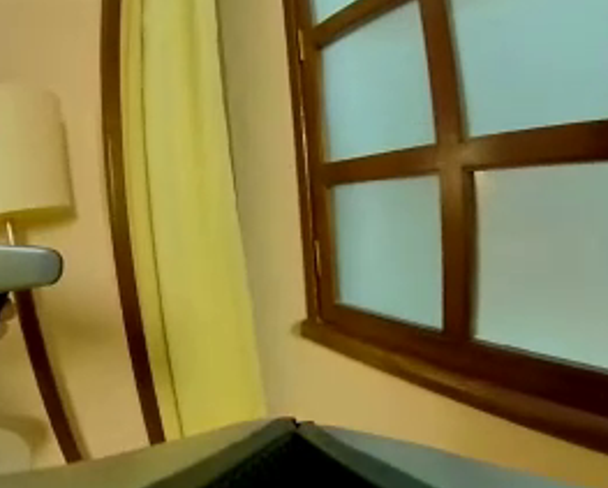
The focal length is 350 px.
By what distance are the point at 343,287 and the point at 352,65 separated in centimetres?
39.5

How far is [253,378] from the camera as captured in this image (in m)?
0.710

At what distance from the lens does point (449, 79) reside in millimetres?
408

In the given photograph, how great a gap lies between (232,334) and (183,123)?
1.355ft

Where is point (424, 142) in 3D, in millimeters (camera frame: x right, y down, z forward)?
(169, -142, 462)

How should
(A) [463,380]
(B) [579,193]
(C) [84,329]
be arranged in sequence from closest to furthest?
1. (B) [579,193]
2. (A) [463,380]
3. (C) [84,329]

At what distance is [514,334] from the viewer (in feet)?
1.297

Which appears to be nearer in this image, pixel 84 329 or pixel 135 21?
pixel 135 21

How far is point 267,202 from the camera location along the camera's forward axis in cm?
78.1

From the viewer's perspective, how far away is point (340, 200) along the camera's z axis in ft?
2.026

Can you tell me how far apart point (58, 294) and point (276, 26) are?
1.132 m

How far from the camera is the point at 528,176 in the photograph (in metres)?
0.360

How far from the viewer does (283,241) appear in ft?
2.461

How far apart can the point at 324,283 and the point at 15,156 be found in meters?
0.945

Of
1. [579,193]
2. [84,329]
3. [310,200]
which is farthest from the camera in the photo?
[84,329]

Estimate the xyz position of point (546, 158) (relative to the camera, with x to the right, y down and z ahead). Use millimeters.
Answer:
(269, -94, 336)

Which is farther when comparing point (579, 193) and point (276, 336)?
point (276, 336)

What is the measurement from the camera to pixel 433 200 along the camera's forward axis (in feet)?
1.528

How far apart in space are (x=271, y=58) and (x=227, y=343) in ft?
1.978

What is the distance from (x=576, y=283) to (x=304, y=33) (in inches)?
24.01

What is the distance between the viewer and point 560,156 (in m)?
0.324

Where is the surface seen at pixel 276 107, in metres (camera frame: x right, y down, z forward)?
(-0.058, -0.289, 0.703)

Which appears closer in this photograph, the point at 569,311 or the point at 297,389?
the point at 569,311
